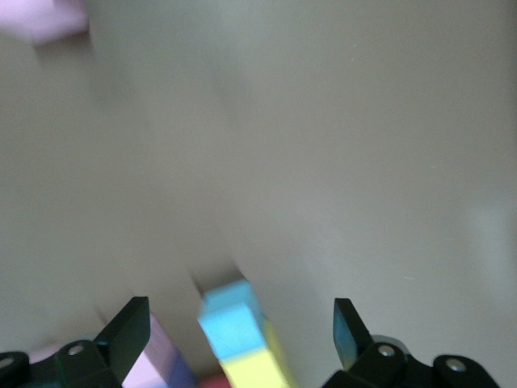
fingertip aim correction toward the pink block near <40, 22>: Left 0.205 m, up 0.220 m
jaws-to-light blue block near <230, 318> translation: Left 0.024 m, down 0.091 m, forward 0.180 m
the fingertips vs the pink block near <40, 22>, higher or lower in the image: Lower
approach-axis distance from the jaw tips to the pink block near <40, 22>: 0.159 m
